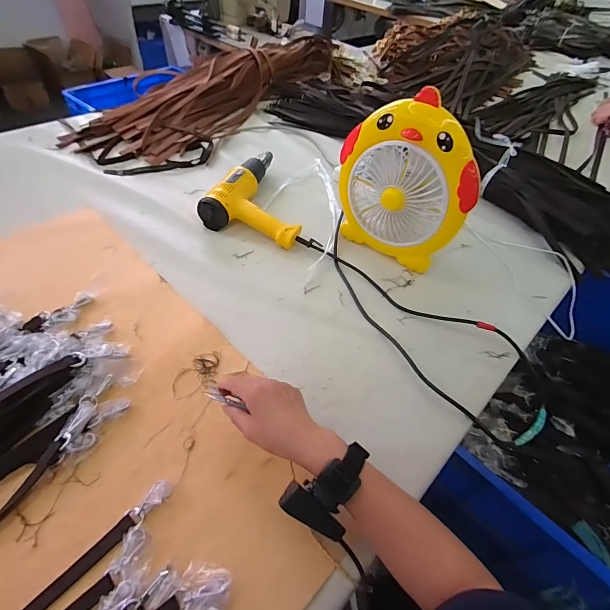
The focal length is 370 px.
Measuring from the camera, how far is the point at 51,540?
40.1 centimetres

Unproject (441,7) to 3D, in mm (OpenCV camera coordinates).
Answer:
(773, -1683, 2106)

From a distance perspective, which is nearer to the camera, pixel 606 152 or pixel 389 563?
pixel 389 563

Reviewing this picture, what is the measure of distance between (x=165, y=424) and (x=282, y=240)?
393 mm

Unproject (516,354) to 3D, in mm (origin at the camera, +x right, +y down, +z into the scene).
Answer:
(335, 79, 589)

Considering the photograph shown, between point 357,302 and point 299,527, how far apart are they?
0.361 m

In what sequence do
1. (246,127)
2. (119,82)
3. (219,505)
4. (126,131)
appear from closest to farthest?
(219,505), (126,131), (246,127), (119,82)

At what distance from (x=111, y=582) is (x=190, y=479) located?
0.116m

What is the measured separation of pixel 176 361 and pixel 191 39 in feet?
6.229

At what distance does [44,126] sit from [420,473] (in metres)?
1.188

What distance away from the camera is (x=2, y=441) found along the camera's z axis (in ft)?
1.462

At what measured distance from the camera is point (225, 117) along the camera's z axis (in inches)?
42.73

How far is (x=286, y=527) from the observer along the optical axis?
0.418 metres

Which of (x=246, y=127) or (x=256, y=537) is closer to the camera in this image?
(x=256, y=537)

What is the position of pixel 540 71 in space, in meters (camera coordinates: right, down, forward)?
(1.034, -1.025, 1.638)

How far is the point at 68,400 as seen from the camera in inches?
19.21

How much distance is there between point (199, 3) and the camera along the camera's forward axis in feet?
6.134

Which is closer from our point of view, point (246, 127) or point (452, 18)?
point (246, 127)

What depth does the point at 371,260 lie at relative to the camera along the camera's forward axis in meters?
0.729

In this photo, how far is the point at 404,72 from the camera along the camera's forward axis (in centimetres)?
135.8

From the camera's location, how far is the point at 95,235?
69.8 centimetres

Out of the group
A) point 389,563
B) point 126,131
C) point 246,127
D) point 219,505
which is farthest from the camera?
point 246,127

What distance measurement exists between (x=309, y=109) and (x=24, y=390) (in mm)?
1013
